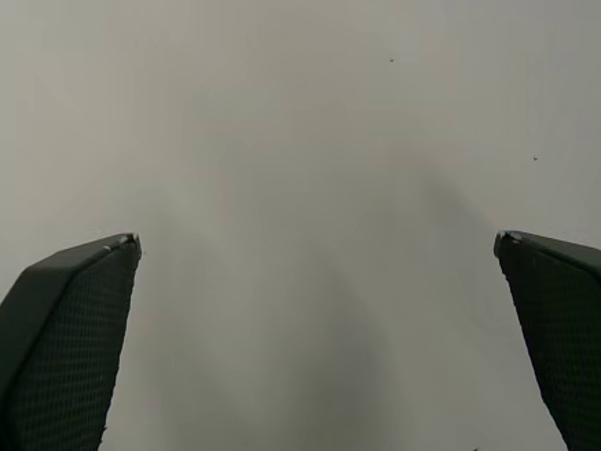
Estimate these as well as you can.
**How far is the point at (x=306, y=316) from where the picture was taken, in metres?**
around 0.131 m

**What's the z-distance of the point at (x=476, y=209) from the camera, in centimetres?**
around 14.1 cm

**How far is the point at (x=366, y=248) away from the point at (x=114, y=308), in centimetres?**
around 6.7 cm

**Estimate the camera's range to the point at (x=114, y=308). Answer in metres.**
around 0.089 m

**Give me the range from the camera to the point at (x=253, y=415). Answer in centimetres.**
around 12.2 cm

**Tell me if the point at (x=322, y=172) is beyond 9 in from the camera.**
no

